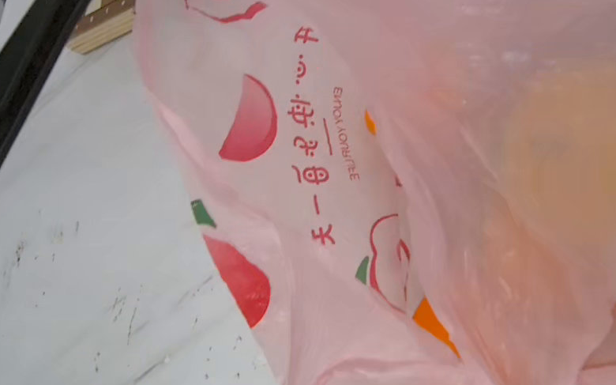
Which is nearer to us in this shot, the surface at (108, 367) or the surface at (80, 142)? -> The surface at (108, 367) and the surface at (80, 142) differ in depth, and the closer of them is the surface at (108, 367).
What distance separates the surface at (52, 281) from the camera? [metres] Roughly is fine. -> The estimated depth of the surface at (52, 281) from the camera is 0.55 meters.
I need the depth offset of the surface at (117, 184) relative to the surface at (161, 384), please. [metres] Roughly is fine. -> Along the optical axis, the surface at (117, 184) is offset behind the surface at (161, 384) by 0.09 meters.
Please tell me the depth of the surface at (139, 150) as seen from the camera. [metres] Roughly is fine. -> Measured from the camera, the surface at (139, 150) is 0.52 meters away.
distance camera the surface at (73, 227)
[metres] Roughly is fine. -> From the lens, the surface at (73, 227) is about 0.55 meters away.
